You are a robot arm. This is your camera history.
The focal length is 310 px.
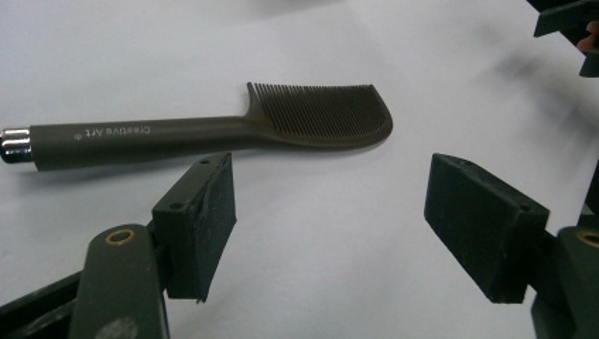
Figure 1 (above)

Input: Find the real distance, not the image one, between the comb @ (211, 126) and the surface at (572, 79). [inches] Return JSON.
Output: {"estimate_in": 18.9}
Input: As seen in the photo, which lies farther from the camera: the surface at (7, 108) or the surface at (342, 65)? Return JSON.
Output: {"estimate": "surface at (342, 65)"}
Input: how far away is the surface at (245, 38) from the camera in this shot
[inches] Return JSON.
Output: {"estimate_in": 8.4}
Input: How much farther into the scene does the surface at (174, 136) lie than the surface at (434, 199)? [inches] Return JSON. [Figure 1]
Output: {"estimate_in": 1.6}
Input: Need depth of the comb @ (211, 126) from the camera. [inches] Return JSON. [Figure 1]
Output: {"estimate_in": 6.1}
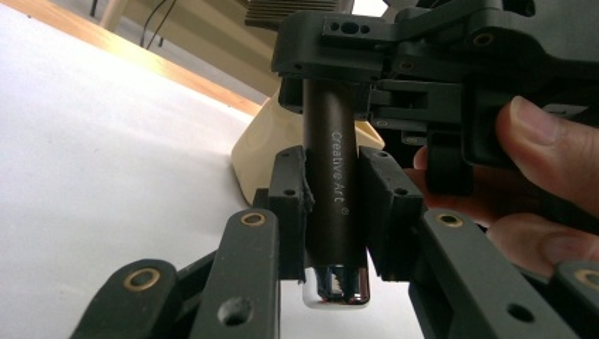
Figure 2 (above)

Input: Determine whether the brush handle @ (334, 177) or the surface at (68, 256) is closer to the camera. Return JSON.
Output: {"estimate": "brush handle @ (334, 177)"}
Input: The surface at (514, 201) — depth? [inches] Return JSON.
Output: {"estimate_in": 5.4}
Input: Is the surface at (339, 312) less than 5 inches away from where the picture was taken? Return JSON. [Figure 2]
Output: {"estimate": false}
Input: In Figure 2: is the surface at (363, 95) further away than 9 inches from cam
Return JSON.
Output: {"estimate": false}
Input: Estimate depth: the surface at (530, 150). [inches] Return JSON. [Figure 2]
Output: {"estimate_in": 3.6}
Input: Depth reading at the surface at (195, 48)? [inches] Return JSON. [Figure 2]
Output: {"estimate_in": 81.7}
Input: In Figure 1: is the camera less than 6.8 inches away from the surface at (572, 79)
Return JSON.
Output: {"estimate": false}
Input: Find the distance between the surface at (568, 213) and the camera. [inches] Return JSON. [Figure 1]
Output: {"estimate_in": 10.6}
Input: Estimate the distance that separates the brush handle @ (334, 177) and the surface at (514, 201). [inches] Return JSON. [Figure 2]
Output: {"estimate_in": 3.9}
